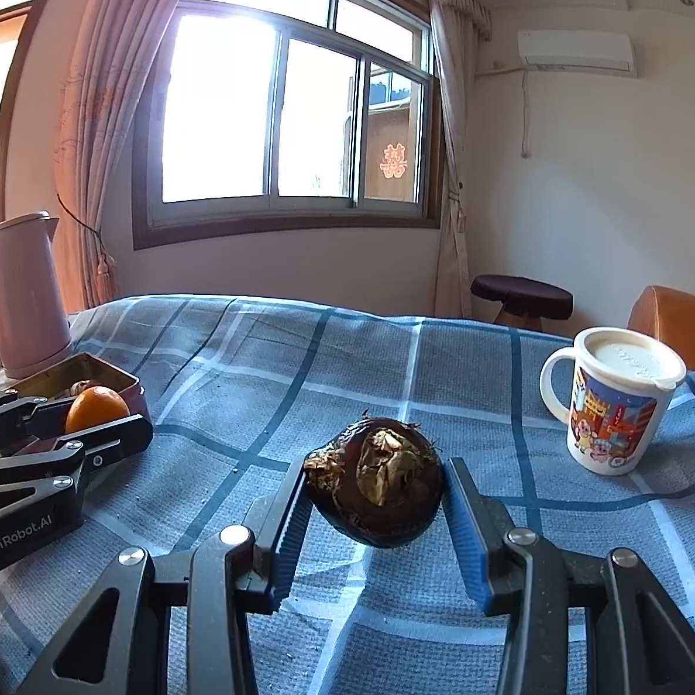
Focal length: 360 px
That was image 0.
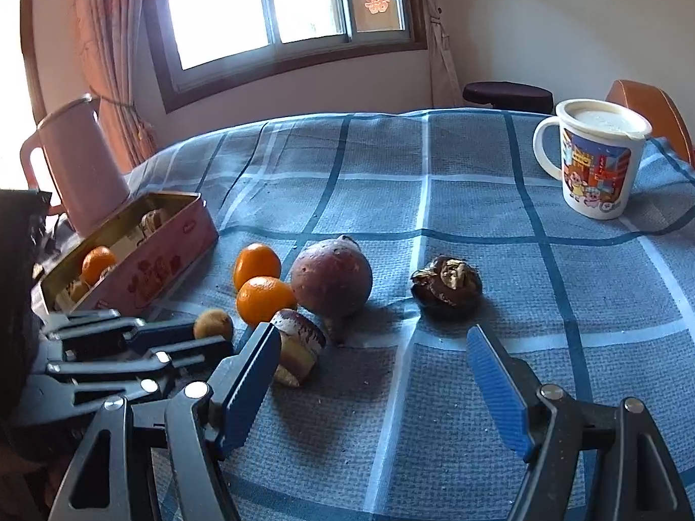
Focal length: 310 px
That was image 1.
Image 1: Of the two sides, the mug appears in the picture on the right.
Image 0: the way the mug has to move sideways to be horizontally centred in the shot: left.
